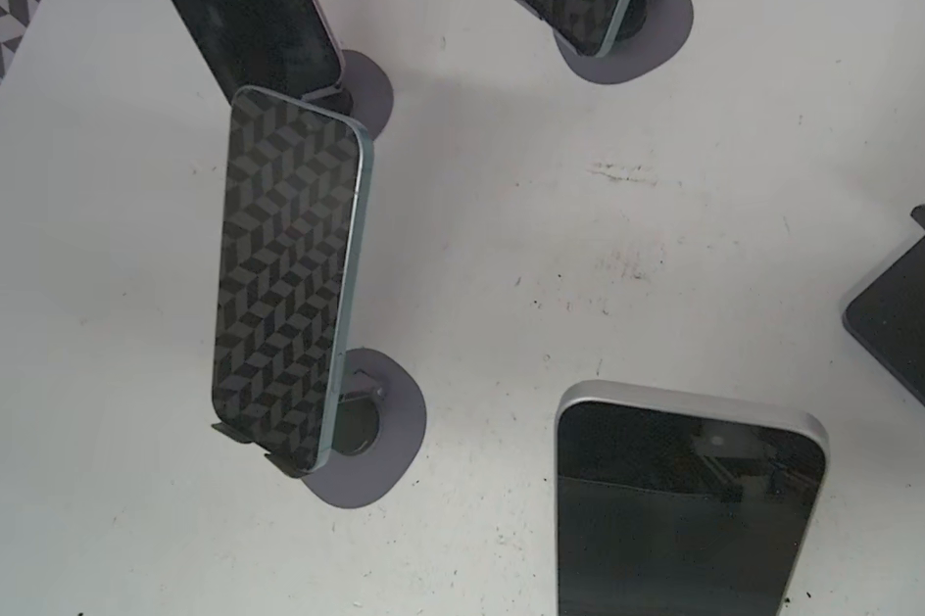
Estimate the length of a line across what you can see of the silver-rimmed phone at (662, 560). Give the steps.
True size ≈ 6.7 cm
Edge pixels: (556, 540), (788, 584)
Size in the image = √((788 − 556)² + (584 − 540)²) = 236 px
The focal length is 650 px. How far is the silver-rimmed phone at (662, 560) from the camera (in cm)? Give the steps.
Depth = focal length × true size / size in the image = 650 × 6.7 / 236 = 18.5 cm
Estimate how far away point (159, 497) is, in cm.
40.5
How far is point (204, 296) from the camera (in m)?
0.433
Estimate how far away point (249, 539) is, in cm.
38.3
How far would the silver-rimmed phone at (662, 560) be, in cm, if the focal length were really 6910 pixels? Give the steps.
Depth = focal length × true size / size in the image = 6910 × 6.7 / 236 = 196.2 cm
